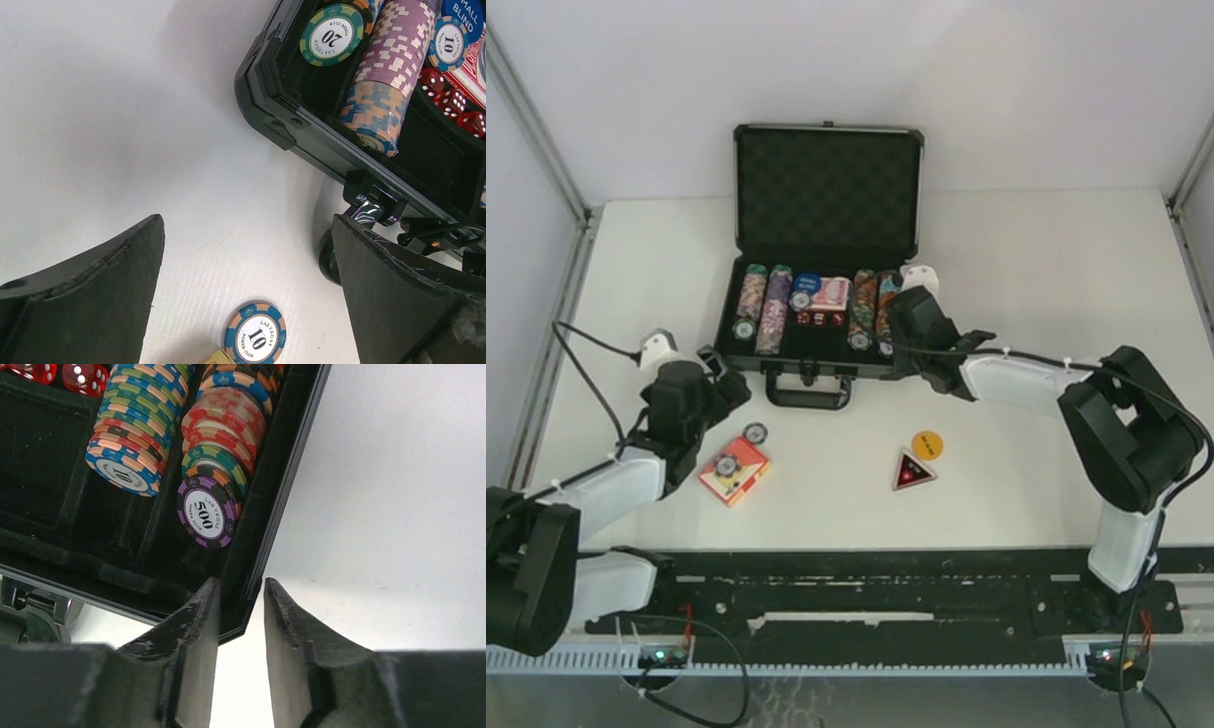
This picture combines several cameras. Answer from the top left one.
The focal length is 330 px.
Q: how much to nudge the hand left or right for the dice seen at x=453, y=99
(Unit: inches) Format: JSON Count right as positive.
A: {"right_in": 6.3}
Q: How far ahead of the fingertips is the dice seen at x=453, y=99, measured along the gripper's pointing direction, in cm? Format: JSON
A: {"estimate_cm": 13.1}
